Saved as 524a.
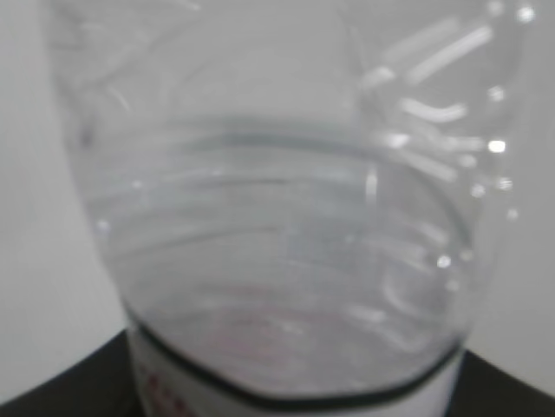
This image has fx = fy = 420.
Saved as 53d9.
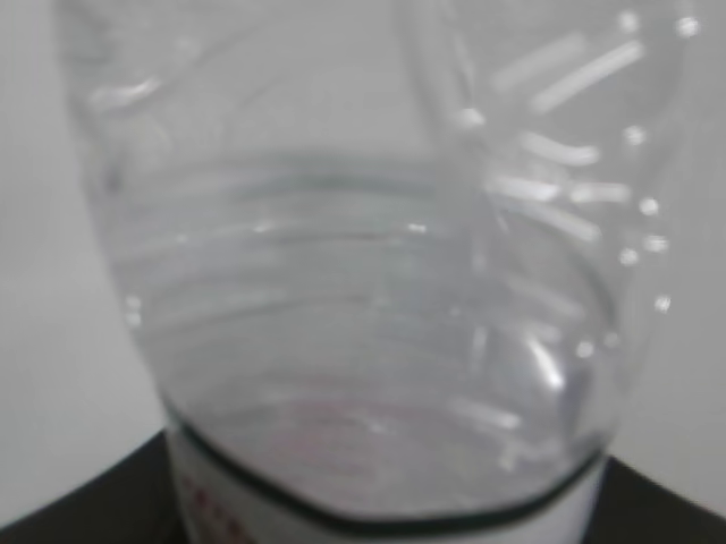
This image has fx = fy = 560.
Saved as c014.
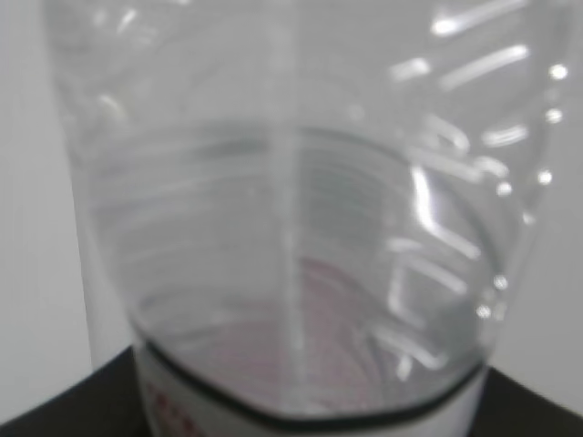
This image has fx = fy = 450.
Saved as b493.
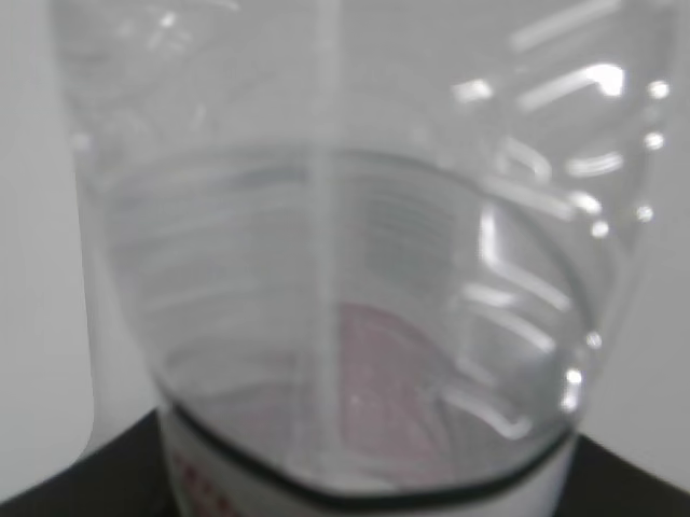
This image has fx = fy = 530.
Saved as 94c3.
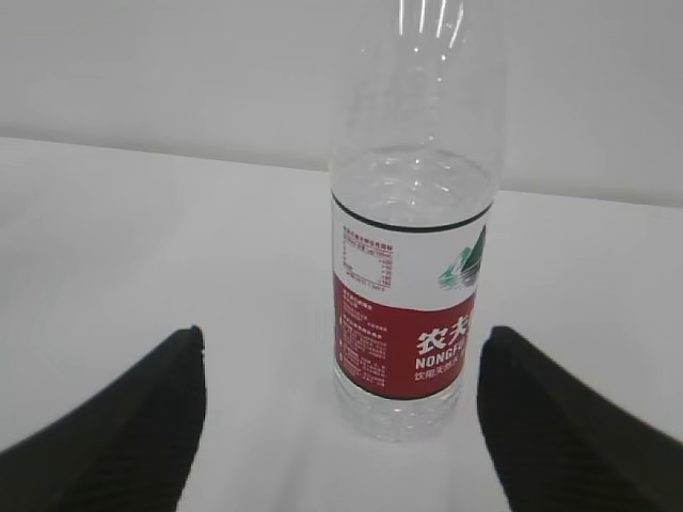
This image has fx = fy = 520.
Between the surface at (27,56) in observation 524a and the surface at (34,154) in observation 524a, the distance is 3.3 in.
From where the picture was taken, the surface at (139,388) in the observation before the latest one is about 20.3 in away.
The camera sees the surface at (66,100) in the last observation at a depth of 19.8 in.
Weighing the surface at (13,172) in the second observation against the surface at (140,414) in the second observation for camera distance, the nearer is the surface at (13,172) in the second observation.
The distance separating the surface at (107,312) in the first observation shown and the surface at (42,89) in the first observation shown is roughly 7.1 in.
